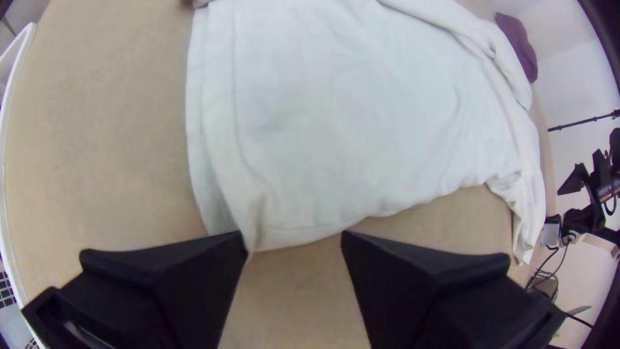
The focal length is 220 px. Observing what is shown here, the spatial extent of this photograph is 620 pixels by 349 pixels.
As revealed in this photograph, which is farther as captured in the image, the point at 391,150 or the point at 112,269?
the point at 391,150

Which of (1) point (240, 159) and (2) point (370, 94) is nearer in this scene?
(1) point (240, 159)

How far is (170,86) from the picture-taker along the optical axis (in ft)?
0.393

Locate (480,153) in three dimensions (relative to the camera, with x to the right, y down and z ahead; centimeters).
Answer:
(21.2, -2.9, 18.7)

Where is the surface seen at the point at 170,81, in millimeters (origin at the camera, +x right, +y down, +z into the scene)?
(-81, -64, 120)

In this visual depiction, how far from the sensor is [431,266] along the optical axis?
0.046 metres

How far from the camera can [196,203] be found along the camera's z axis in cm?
12.0

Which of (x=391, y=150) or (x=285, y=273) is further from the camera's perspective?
(x=391, y=150)

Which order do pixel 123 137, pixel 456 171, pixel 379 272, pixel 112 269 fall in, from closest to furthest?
pixel 112 269 → pixel 379 272 → pixel 123 137 → pixel 456 171

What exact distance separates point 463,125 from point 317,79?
6.58 inches

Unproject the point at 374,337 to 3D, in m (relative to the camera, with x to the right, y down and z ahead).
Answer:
(0.030, 0.059, 0.064)

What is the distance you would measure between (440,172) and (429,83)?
0.088m

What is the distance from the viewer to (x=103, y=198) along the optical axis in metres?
0.104

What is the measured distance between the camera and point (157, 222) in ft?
0.371

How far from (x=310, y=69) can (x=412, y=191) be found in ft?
0.386

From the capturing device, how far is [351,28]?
0.156 m

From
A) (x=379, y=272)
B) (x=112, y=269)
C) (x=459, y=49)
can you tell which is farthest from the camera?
(x=459, y=49)

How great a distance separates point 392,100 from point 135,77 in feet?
0.633

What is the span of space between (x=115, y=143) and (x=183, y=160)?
5.3 cm

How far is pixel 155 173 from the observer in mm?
115

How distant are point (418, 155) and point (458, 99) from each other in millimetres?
106

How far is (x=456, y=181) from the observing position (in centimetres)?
16.9

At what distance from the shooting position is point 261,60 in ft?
0.443
